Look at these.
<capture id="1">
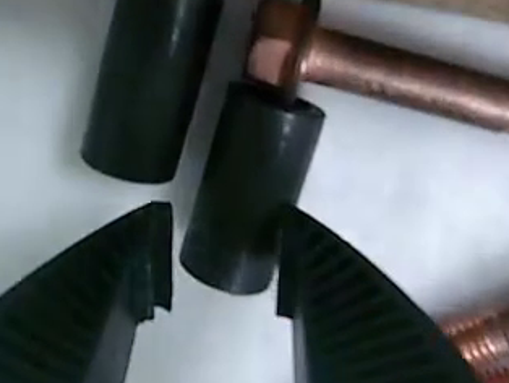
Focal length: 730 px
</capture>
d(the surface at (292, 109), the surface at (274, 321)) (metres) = 0.05
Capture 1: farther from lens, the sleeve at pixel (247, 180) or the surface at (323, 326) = sleeve at pixel (247, 180)
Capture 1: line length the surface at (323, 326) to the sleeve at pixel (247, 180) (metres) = 0.03
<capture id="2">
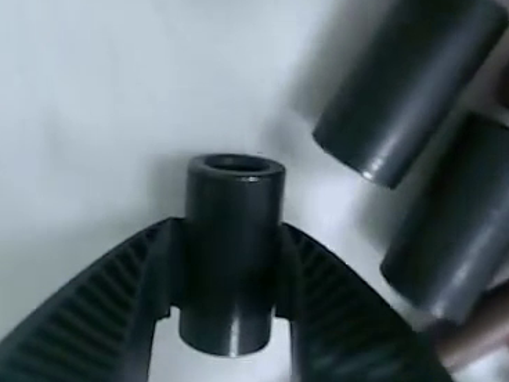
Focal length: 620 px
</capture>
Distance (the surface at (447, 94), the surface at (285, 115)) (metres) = 0.03
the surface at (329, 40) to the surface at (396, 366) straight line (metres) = 0.06
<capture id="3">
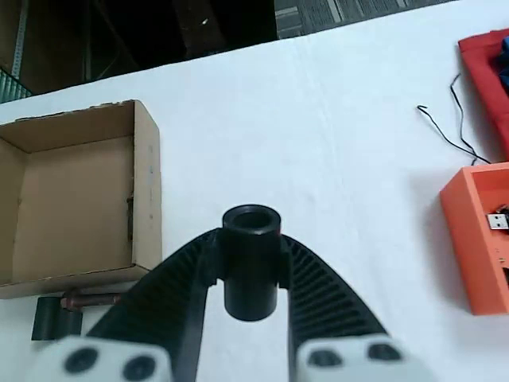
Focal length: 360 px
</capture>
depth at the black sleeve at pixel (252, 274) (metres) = 0.13
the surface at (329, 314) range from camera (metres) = 0.09
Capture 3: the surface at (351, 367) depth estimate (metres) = 0.07
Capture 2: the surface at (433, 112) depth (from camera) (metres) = 0.10
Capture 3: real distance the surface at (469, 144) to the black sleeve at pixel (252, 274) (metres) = 0.27
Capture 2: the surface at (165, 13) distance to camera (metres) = 0.11
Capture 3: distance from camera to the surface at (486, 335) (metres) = 0.26
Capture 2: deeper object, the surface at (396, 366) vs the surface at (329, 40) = surface at (329, 40)
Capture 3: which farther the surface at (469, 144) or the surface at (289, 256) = surface at (469, 144)
